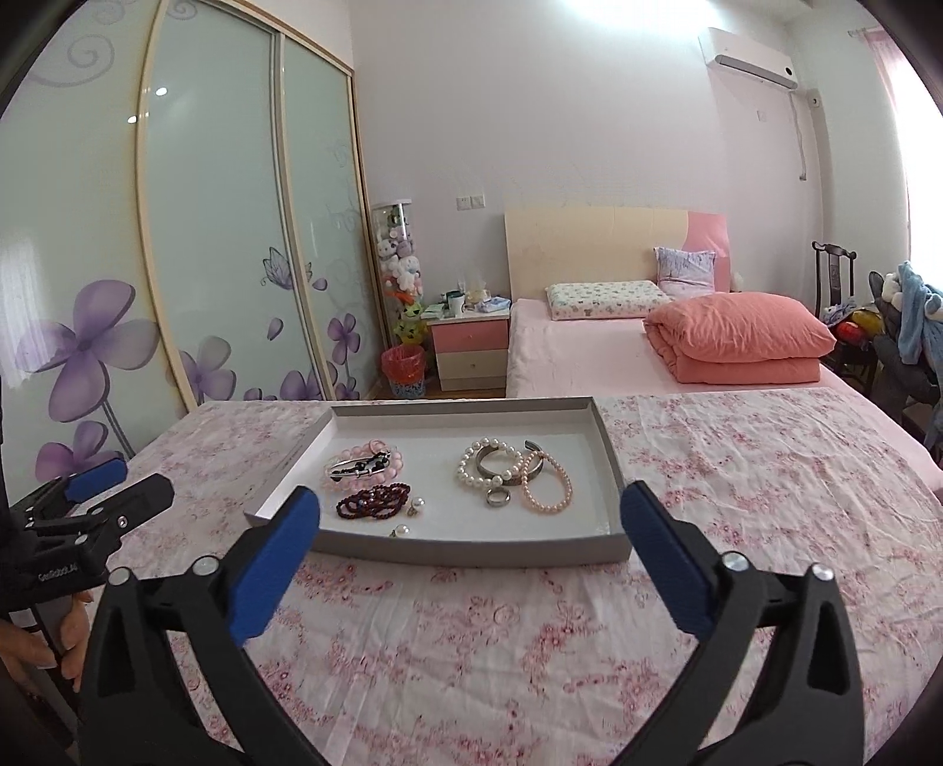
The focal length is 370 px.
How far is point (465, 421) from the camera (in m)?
0.427
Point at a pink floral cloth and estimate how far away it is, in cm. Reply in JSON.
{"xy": [391, 663], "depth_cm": 17.6}
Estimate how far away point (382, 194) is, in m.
2.107
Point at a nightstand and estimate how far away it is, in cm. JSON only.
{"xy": [470, 344], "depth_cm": 207.4}
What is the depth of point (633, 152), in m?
1.777
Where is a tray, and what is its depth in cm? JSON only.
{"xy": [457, 530], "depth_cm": 28.6}
